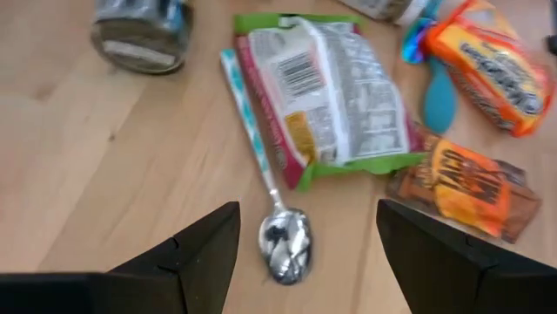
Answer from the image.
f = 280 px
Compare the depth of pixel 139,110 and pixel 493,132; which is closer to the camera?
pixel 139,110
How far does the camera sit from pixel 374,210, in centimetres? No need to be exact. Just the number.
22
distance from camera to pixel 218,86, in centimetres? No need to be exact. Just the number.
21
Tell me the distance from the viewpoint to pixel 16,133. Give it in centimetres. No need to be exact. Just the number.
17
Is pixel 138,111 set back farther from the camera than pixel 383,217? Return a boolean.
true
